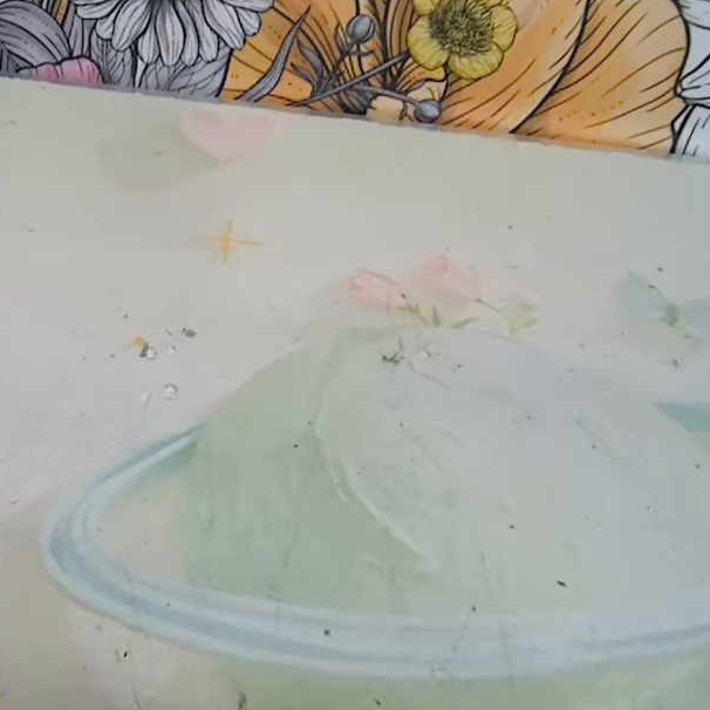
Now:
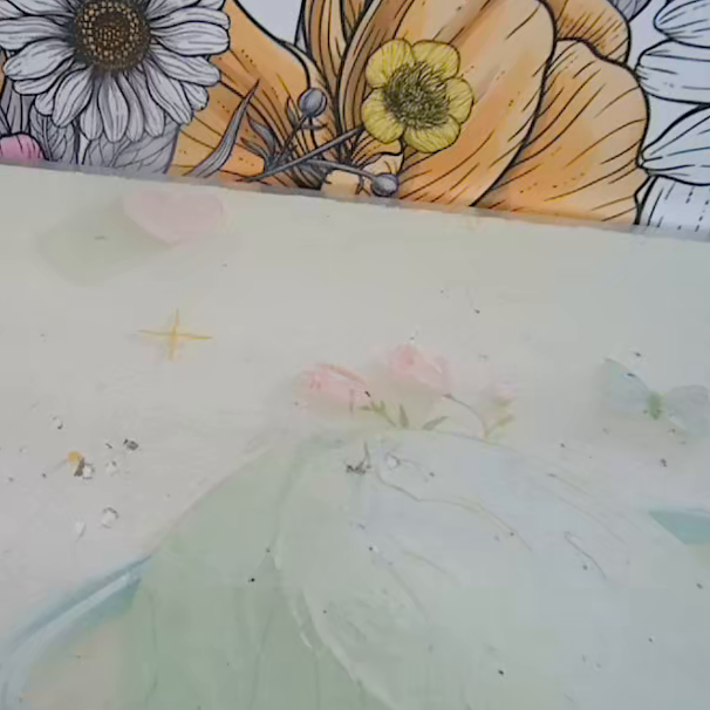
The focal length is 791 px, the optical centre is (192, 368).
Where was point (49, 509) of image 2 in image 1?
[118, 382]
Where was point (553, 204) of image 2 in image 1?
[591, 131]
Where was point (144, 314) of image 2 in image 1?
[200, 222]
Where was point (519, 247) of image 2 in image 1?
[555, 171]
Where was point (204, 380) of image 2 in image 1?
[254, 280]
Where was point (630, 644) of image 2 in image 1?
[630, 510]
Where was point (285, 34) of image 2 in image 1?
out of view
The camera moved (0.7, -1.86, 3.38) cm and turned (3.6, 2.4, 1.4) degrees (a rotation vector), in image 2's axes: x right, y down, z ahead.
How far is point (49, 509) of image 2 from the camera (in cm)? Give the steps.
In image 1: (118, 382)
Lens distortion: small, but non-square pixels can throw off triangulation
Depth ≈ 25.9 cm
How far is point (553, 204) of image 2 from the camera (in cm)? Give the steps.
In image 1: (591, 131)
Lens distortion: small, but non-square pixels can throw off triangulation
Depth ≈ 45.1 cm
